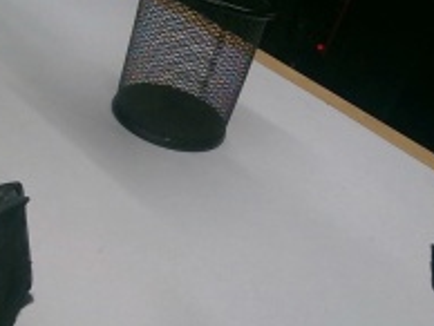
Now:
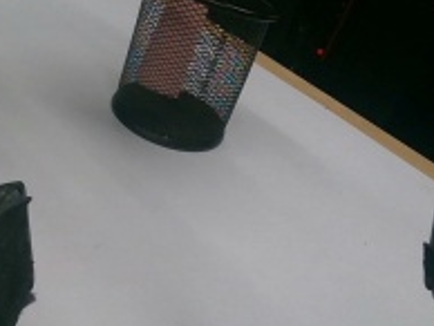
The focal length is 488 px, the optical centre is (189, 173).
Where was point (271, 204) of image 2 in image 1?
[275, 202]
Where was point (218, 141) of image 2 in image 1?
[219, 141]
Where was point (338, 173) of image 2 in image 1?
[342, 169]
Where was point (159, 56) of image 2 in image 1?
[158, 57]
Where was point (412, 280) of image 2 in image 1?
[420, 278]
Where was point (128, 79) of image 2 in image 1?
[127, 81]
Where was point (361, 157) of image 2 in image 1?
[364, 152]
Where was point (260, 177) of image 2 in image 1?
[263, 176]
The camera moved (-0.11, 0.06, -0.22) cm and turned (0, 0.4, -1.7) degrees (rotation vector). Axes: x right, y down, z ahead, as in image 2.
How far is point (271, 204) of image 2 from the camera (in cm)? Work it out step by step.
Same point in image 1: (275, 202)
Lens distortion: small
Corrected for the turn = (275, 202) rotated by (0, -0.4, 1.7) degrees = (271, 204)
Disparity in x = 271 - 271 = 0 px, too small to triangulate
Depth by eye: about 30.7 cm
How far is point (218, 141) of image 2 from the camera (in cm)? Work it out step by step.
Same point in image 1: (219, 141)
Lens distortion: small
Corrected for the turn = (219, 141) rotated by (0, -0.4, 1.7) degrees = (217, 142)
Disparity in x = 217 - 218 = -1 px, too small to triangulate
Depth by eye: about 33.7 cm
